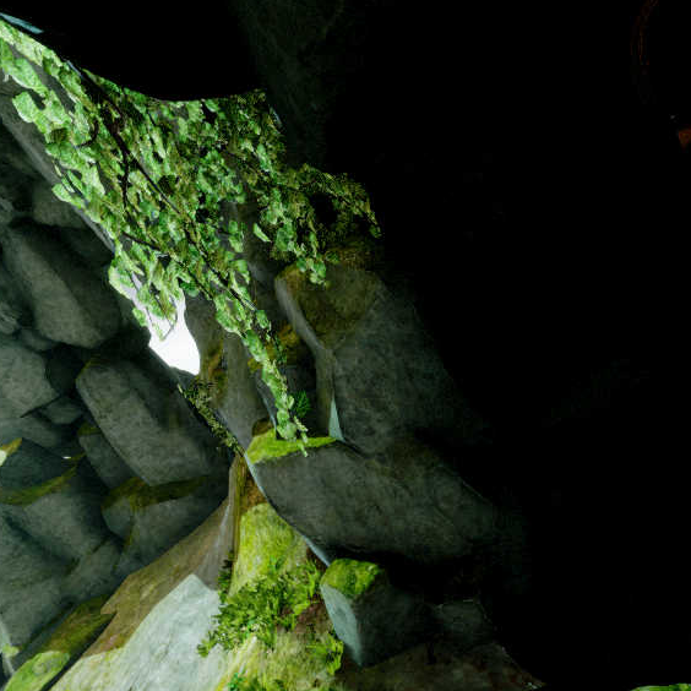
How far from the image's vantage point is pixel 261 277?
260 inches

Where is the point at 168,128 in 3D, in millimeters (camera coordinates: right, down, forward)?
(-1549, -1905, 3575)

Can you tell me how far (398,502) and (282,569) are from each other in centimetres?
326

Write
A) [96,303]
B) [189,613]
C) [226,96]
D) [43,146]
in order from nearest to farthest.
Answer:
[226,96] < [43,146] < [189,613] < [96,303]

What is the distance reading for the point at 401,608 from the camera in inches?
183

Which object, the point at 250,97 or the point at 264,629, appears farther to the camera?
the point at 264,629

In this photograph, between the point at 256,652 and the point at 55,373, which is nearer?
the point at 256,652

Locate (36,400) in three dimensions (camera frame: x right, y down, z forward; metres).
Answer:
(-11.02, 2.00, 14.26)

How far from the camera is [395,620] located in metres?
4.65

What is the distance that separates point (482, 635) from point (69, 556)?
15529 mm

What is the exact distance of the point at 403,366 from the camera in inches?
184

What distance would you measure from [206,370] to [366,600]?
23.6ft

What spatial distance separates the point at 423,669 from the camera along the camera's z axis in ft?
14.9

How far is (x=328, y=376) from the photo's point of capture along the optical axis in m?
4.86

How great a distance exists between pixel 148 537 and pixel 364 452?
1230 cm

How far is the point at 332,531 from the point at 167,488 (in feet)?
36.3

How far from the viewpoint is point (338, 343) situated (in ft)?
15.2

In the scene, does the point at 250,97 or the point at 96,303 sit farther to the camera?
the point at 96,303

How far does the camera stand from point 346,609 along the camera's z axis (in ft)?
15.3

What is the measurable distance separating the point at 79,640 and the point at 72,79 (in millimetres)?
14450

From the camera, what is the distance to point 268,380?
10.0 feet

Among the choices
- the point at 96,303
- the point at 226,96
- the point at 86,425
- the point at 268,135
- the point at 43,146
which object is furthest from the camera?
the point at 86,425

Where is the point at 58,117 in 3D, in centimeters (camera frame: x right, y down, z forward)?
(-165, -131, 237)
